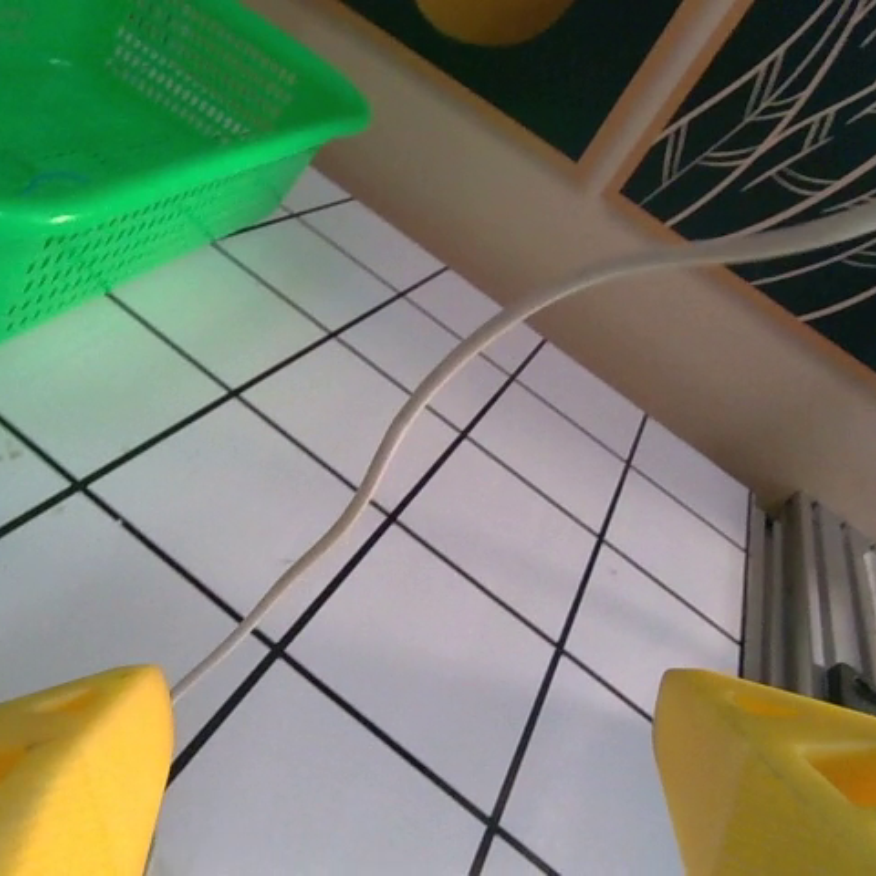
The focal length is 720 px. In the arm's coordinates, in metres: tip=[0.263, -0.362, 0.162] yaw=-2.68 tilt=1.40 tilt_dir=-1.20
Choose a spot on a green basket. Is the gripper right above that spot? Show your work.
Green basket: pixel (93, 201)
Where the gripper would land: below the image
Offset right in the image ≈ -0.096 m
Offset up in the image ≈ 0.189 m
Image right, in the arm's axes = (cos(yaw), sin(yaw)) = (cos(-2.68), sin(-2.68)) = (-0.895, -0.445)
Image up, in the arm's axes = (-sin(yaw), cos(yaw)) = (0.445, -0.895)
Move = offset right × image right + offset up × image up = -0.096 × (-0.895, -0.445) + 0.189 × (0.445, -0.895) = (0.170, -0.126) m
Target = tip + move = (0.263, -0.362) + (0.170, -0.126) = (0.433, -0.488) m
Length of the move = √(0.170² + (-0.126)²) = 0.212 m
Lined up (within 0.02 m)? 0.212 ≥ 0.02, so no
